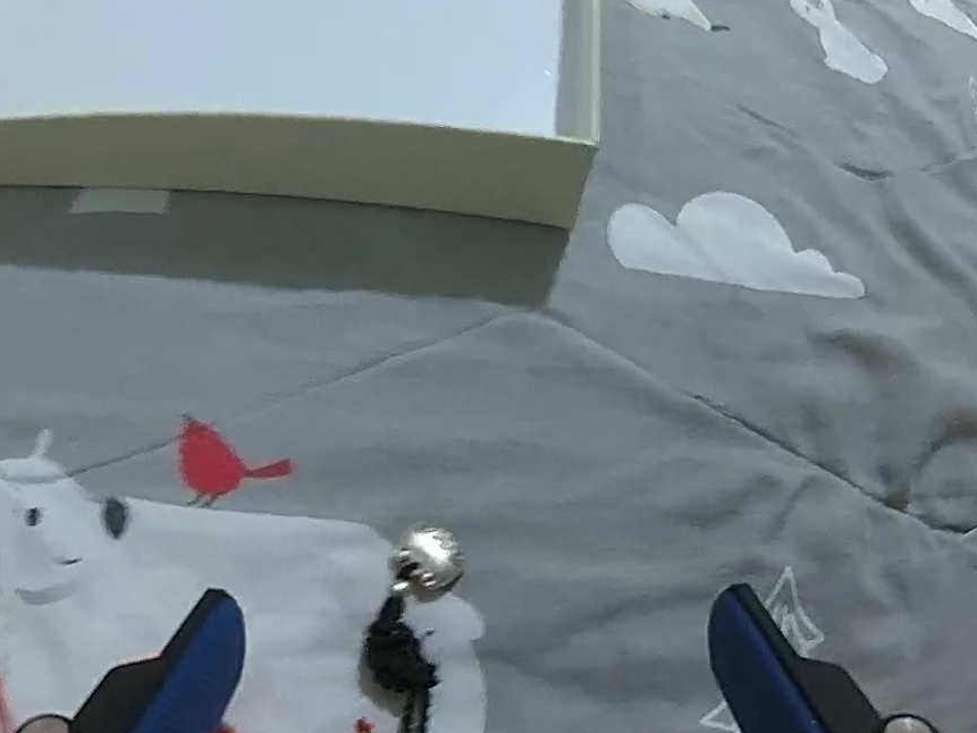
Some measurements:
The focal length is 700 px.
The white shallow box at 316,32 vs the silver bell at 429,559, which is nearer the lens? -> the silver bell
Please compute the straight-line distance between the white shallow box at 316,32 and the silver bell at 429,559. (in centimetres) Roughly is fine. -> 19 cm
